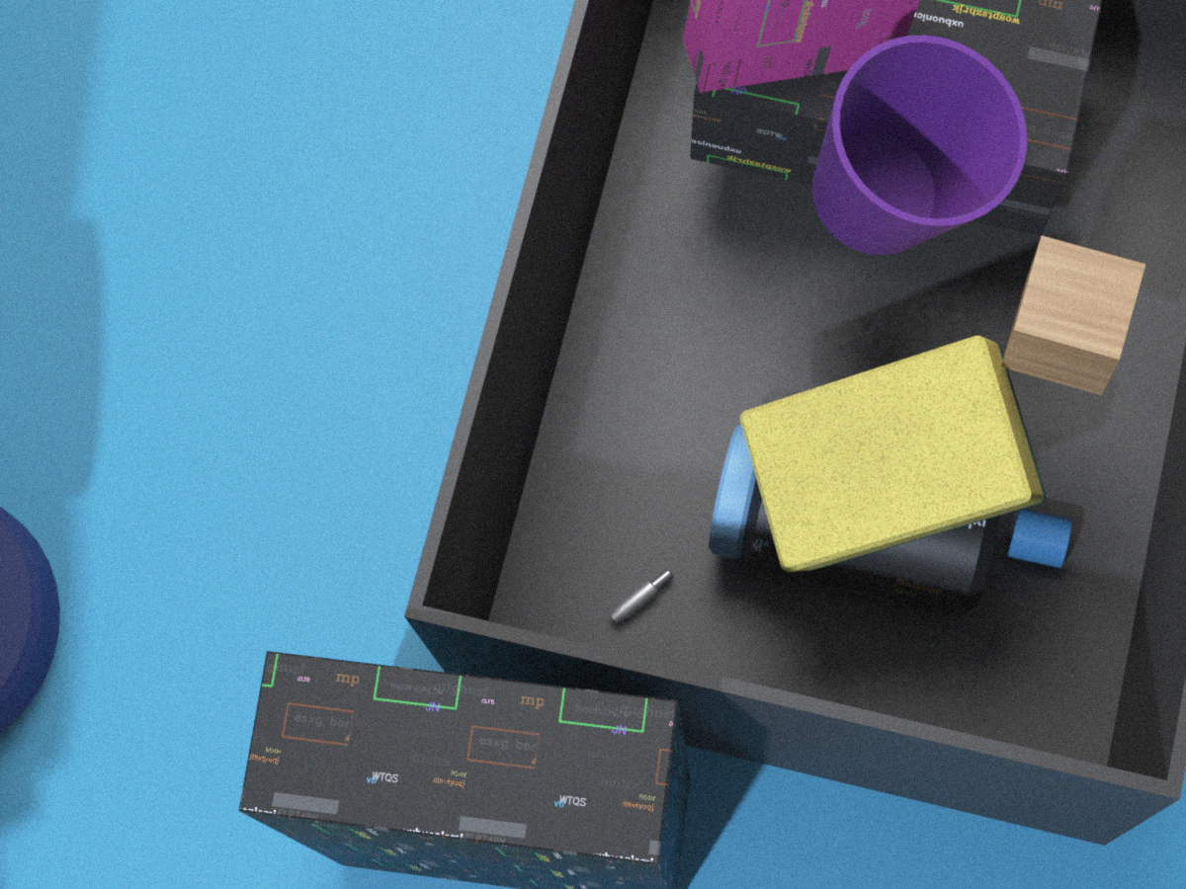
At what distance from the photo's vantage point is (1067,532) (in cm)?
97.2

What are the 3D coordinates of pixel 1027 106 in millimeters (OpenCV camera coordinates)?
(192, -149, 949)

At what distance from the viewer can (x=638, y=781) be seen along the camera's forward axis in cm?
76.5

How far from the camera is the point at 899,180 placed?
0.936 m

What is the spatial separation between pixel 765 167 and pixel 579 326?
0.119 meters

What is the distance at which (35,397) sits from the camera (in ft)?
3.446

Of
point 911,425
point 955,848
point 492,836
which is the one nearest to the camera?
point 492,836

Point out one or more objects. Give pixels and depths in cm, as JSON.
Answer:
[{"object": "cap", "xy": [1039, 537], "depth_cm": 97.3}, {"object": "cube", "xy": [1073, 315], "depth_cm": 85.8}]

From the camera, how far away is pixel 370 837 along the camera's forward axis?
31.69 inches

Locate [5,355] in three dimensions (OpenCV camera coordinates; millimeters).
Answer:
(-289, -44, 1058)

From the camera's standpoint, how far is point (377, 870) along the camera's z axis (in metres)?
0.976

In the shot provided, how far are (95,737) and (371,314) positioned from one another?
240mm

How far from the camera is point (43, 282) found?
3.502 feet

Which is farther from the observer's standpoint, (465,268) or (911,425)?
(465,268)

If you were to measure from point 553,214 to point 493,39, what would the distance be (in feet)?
0.623

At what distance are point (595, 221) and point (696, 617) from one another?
204mm

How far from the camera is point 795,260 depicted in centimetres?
104.2

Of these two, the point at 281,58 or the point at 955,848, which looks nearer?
the point at 955,848
